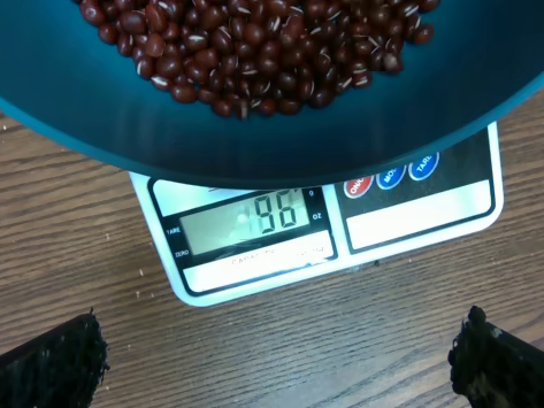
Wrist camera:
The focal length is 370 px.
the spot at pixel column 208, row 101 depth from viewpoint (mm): 123
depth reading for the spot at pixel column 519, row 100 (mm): 70
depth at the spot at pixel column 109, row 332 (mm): 183
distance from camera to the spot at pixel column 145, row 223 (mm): 177
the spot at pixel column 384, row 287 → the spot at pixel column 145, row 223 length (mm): 119
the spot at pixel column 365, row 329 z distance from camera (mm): 185
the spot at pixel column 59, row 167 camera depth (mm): 173
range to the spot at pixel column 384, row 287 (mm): 182
